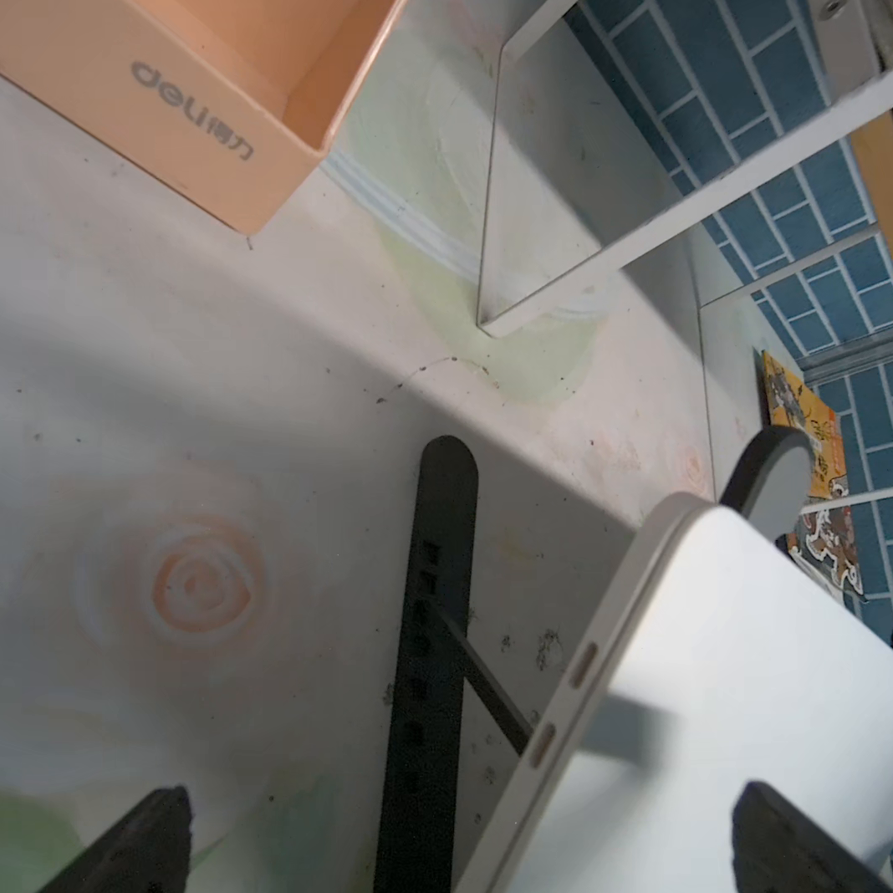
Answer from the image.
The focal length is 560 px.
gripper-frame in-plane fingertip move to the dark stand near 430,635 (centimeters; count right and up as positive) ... [-1, -5]
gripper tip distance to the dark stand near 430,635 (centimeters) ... 10
